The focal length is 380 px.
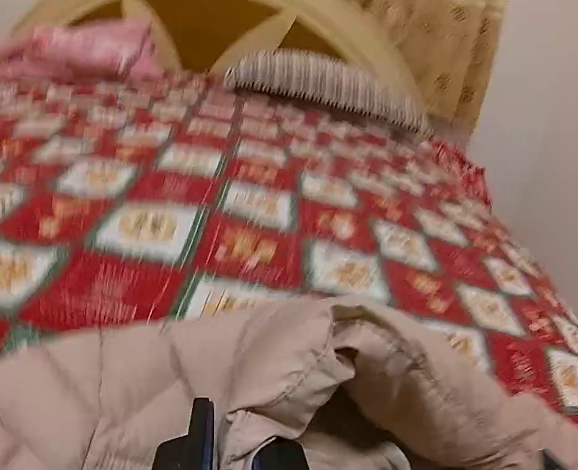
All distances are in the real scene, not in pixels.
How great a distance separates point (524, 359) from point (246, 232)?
319 millimetres

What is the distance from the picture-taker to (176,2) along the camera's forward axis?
1.195 metres

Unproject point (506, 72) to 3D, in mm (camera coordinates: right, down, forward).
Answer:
(992, -769, 1406)

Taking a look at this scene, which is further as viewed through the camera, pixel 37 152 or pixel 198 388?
pixel 37 152

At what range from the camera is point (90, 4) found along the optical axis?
113.5 cm

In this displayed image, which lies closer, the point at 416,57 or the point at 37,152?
the point at 37,152

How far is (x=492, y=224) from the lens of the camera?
729mm

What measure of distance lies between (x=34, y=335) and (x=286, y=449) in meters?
0.188

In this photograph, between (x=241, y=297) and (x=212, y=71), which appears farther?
(x=212, y=71)

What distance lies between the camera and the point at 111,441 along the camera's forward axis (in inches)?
4.58

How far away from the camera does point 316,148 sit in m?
0.737

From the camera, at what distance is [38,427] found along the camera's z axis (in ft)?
0.362

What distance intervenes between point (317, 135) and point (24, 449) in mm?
832

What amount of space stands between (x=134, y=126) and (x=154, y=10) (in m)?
0.927

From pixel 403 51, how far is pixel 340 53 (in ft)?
0.895

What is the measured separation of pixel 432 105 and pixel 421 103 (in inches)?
1.82

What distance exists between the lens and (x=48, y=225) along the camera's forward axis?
29.3 centimetres

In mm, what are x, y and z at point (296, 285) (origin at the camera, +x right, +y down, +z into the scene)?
(7, 42, 317)

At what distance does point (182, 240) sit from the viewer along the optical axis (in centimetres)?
32.2

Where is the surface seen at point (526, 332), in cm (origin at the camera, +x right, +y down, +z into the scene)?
(28.8, 9.6, 38.2)

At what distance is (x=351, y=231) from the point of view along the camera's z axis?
0.442 m

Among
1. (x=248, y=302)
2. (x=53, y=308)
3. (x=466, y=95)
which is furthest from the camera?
(x=466, y=95)

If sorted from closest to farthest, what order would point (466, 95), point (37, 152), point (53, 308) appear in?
point (53, 308)
point (37, 152)
point (466, 95)
